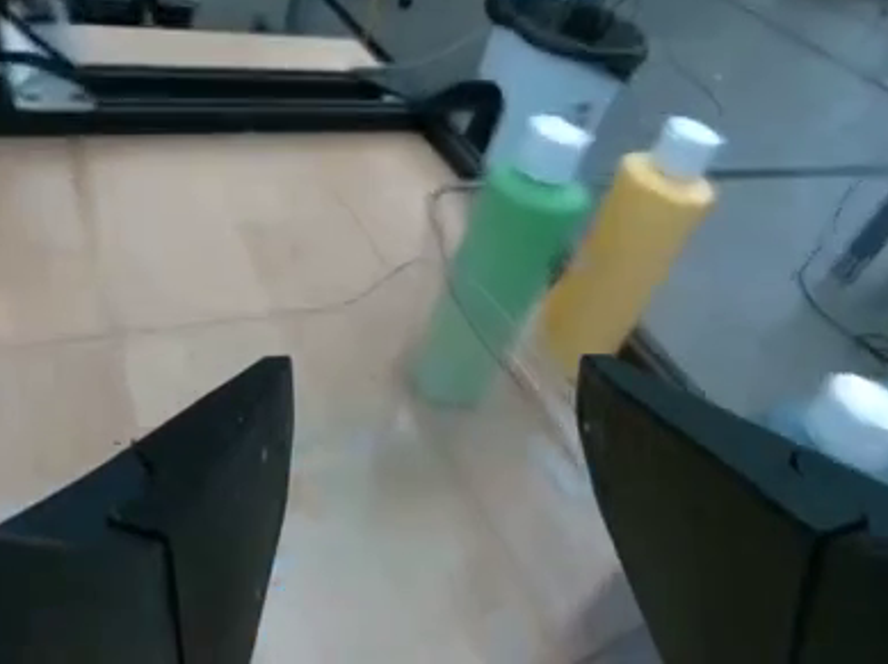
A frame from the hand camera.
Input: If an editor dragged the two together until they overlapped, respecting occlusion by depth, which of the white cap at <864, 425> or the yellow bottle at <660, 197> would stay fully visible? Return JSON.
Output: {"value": "the white cap"}
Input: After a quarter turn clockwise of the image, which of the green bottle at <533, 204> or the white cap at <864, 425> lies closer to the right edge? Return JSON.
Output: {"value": "the green bottle"}
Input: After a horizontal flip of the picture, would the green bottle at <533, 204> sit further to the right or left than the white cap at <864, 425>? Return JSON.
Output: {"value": "right"}
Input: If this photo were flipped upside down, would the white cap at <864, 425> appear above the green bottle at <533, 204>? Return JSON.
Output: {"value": "yes"}
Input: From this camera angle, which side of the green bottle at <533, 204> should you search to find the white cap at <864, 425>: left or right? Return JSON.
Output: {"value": "right"}
